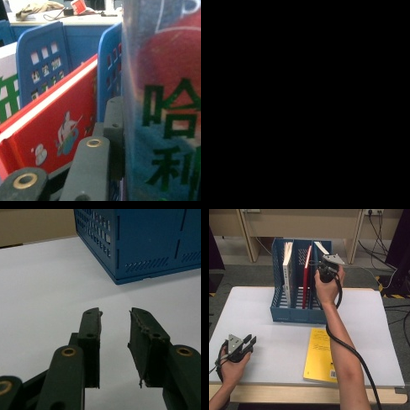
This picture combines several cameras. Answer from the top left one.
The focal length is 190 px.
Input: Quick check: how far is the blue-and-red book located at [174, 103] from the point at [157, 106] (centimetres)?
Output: My estimate is 0.4cm.
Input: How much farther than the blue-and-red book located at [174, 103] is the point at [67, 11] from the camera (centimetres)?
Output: 166.4cm more distance.
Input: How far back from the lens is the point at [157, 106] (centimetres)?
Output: It's about 4.6cm away.
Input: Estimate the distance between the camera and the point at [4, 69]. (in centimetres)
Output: Estimated at 17.6cm.
